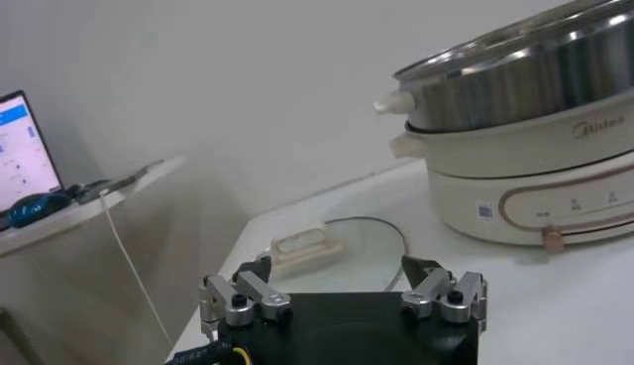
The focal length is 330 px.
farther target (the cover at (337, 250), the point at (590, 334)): The cover at (337, 250)
